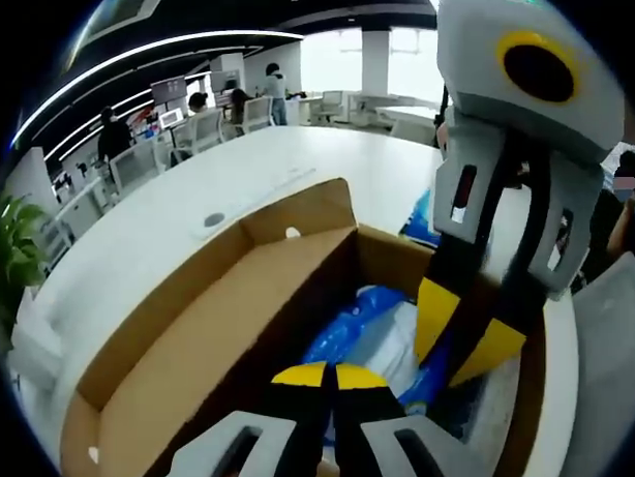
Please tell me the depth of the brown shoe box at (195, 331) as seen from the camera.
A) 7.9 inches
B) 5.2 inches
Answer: B)
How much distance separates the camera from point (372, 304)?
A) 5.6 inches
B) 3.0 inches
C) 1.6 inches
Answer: A)
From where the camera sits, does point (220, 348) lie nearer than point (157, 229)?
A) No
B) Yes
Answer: B)
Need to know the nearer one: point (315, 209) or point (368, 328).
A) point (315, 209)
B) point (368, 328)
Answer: B)
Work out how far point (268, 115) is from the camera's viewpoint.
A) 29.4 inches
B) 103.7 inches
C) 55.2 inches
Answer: B)
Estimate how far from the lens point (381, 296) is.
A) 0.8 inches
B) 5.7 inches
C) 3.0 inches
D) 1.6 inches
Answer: B)
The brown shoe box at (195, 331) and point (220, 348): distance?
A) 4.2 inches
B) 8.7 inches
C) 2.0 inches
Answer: C)
